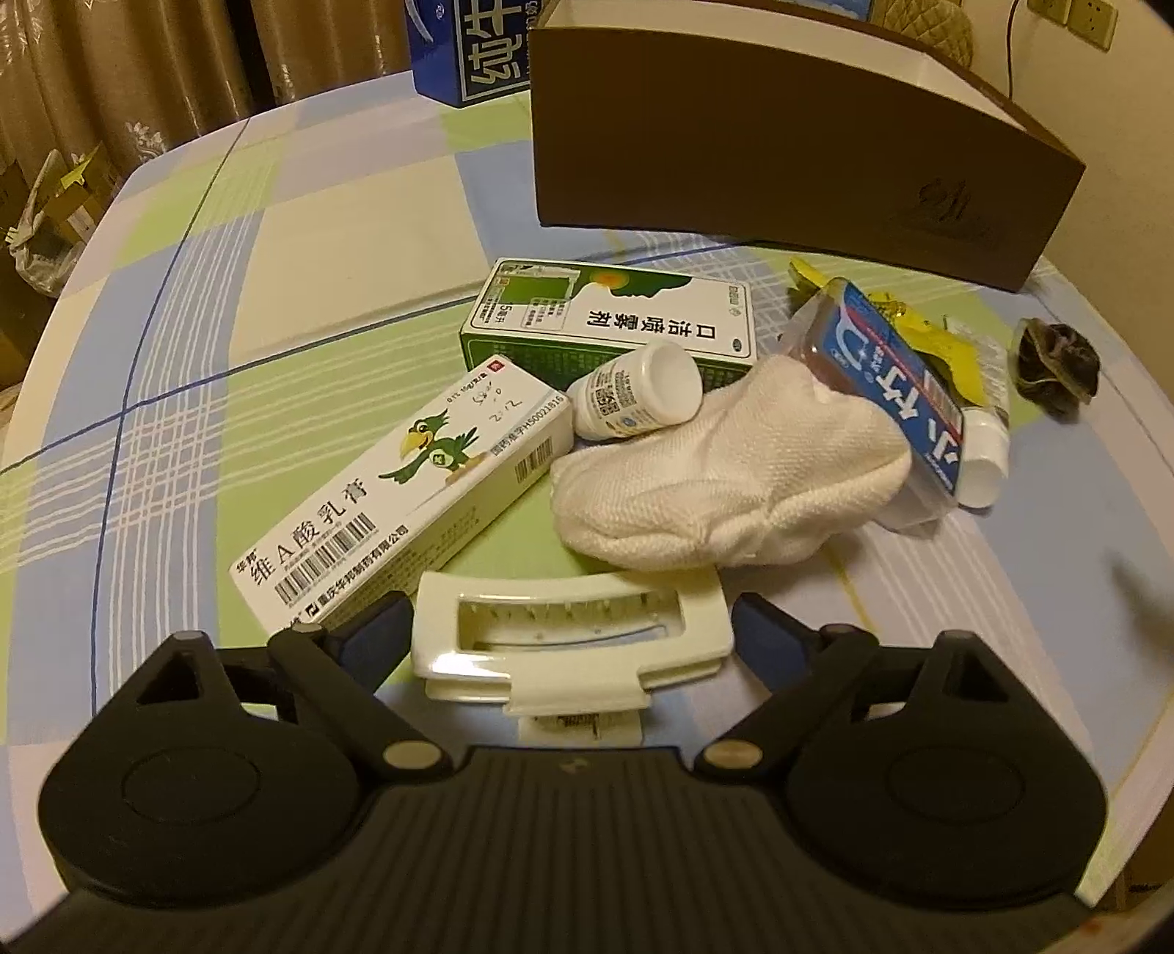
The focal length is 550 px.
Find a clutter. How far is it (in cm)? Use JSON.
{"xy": [393, 514], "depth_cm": 16.2}
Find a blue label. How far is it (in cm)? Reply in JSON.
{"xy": [886, 372], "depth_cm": 16.3}
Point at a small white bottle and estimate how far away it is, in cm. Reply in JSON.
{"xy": [650, 389], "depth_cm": 16.6}
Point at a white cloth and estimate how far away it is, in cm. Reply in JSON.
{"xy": [780, 461], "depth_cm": 13.0}
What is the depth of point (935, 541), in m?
0.180
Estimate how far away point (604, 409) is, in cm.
18.2
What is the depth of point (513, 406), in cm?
18.7
